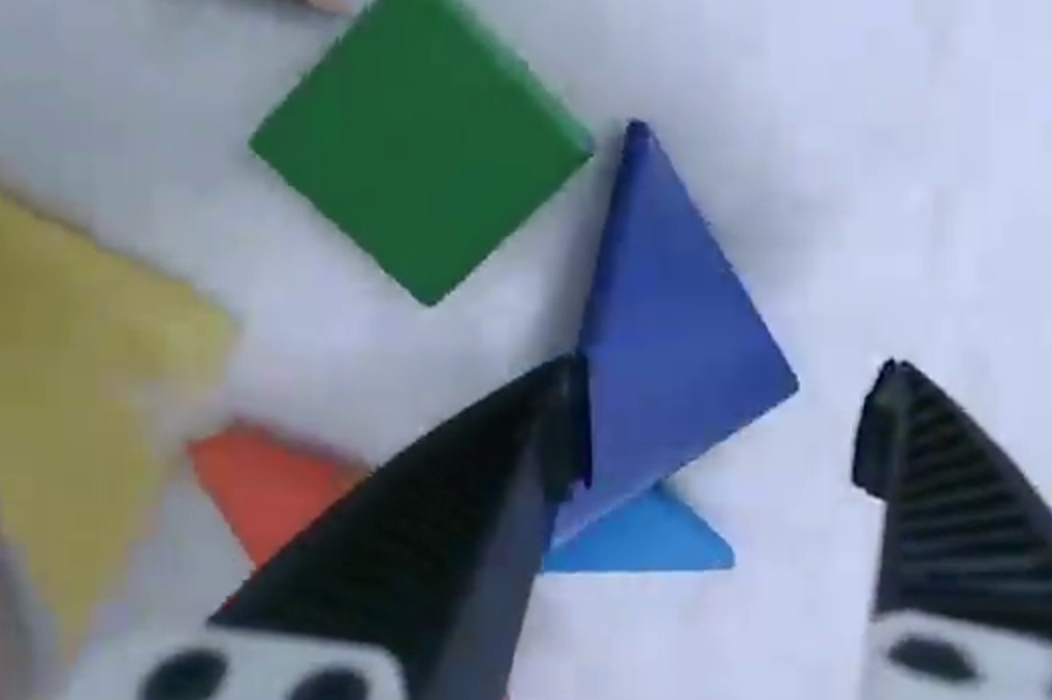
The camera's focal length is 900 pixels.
Input: what's the real distance the light blue triangle at pixel 639,535 to the dark blue triangle at pixel 669,313
Use centimeters. Format: JSON
Output: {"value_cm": 4.2}
Input: The green square at pixel 425,135 — how wide is it in reality, in centimeters? Format: JSON
Output: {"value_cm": 3.5}
